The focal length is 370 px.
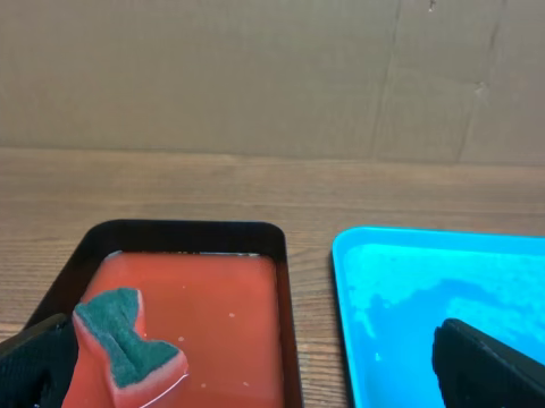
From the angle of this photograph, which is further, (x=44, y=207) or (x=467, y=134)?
(x=467, y=134)

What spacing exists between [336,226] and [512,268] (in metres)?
0.184

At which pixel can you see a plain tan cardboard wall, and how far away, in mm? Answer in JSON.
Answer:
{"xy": [234, 68], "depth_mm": 558}

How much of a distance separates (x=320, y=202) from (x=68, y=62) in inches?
17.34

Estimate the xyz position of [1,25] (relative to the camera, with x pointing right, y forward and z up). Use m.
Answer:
(-0.403, 0.527, 0.266)

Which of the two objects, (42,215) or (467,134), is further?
(467,134)

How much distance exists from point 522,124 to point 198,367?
0.611 metres

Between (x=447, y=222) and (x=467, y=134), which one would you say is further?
(x=467, y=134)

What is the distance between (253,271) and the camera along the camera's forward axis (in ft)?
1.182

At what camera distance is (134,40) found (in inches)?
21.13

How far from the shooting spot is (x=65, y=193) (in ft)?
1.581

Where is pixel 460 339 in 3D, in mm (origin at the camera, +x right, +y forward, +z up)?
(43, 87, -31)

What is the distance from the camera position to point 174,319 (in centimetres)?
30.2

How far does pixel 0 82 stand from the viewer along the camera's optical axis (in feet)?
1.865

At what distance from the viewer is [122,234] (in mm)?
361

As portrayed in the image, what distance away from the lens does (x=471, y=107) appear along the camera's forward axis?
584mm

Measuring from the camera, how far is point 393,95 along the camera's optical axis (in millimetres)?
577

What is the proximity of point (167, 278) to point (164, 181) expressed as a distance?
21.4 cm
